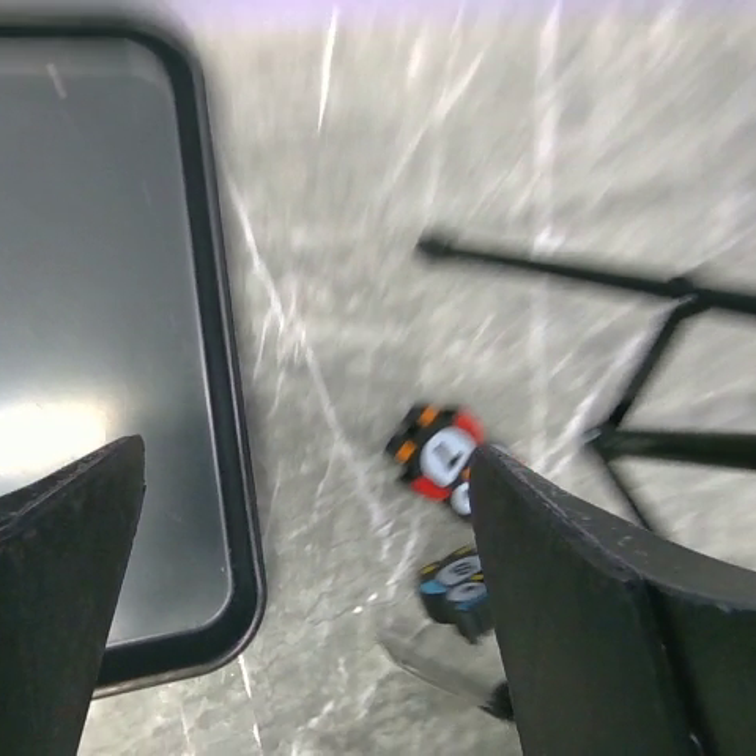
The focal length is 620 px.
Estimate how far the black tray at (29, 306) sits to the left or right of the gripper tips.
About 6.0in left.
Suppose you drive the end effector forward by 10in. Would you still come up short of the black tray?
no
